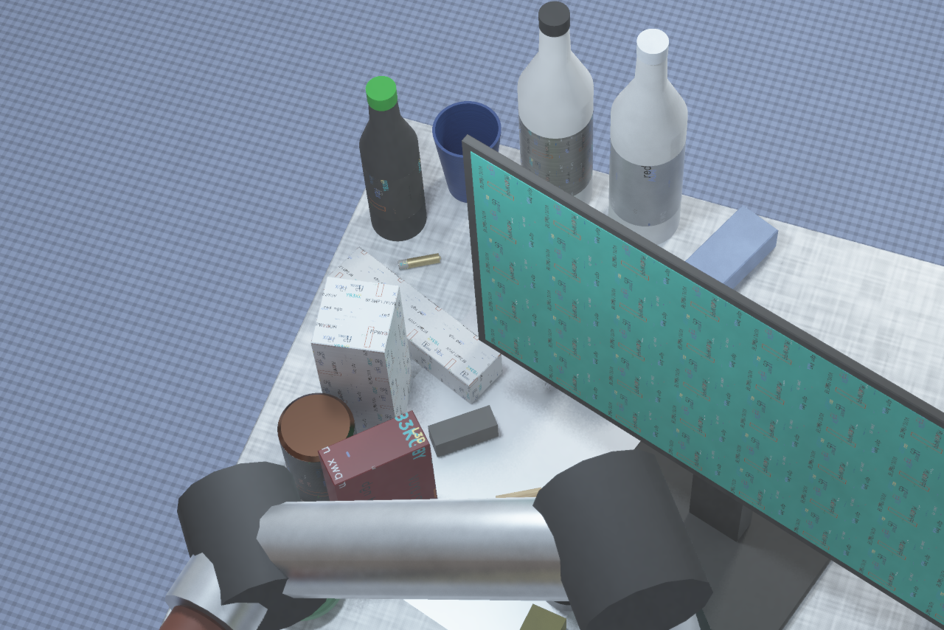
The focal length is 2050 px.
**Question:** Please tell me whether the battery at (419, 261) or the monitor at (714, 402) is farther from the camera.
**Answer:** battery

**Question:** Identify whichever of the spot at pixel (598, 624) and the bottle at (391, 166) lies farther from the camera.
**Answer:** bottle at (391, 166)

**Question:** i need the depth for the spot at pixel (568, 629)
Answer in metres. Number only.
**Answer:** 1.95

